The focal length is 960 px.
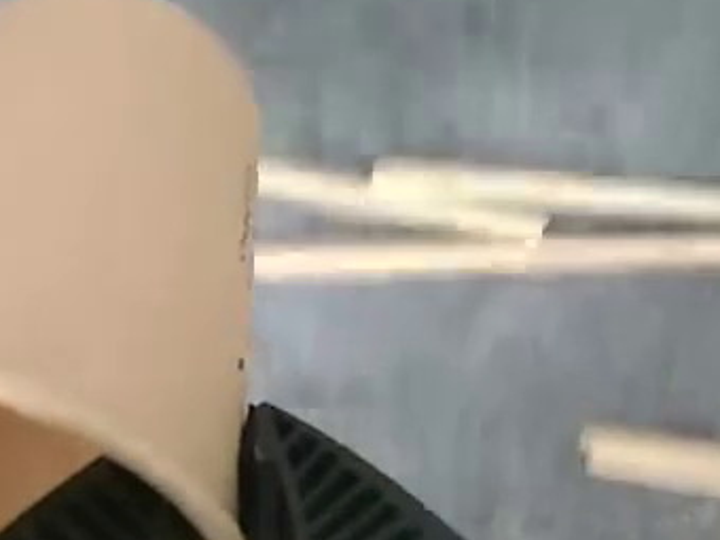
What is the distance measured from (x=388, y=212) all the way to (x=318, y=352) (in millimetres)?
43

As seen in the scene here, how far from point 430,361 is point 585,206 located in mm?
57

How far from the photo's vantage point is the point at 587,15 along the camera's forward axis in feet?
0.792

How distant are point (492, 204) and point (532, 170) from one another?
1.3 centimetres

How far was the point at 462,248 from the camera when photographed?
253 millimetres

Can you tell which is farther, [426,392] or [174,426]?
[426,392]

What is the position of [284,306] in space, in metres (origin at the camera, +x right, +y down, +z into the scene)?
(-0.020, 0.010, 0.256)

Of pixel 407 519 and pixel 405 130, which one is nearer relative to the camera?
pixel 407 519

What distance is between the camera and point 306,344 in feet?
0.849

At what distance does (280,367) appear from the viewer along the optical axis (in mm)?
260

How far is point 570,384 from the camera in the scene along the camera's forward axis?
0.865 feet

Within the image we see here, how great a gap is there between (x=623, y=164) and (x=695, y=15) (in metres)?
0.039

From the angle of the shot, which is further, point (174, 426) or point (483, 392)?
point (483, 392)

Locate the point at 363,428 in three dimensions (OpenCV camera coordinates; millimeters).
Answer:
(1, 44, 265)

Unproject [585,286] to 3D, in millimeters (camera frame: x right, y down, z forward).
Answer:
(59, 4, 257)

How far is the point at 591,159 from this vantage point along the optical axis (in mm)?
250

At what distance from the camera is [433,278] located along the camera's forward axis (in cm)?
25.6

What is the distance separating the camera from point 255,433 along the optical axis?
0.406ft

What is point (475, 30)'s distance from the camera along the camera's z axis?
0.241 metres

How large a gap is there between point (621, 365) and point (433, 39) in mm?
100

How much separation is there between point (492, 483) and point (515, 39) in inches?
4.70
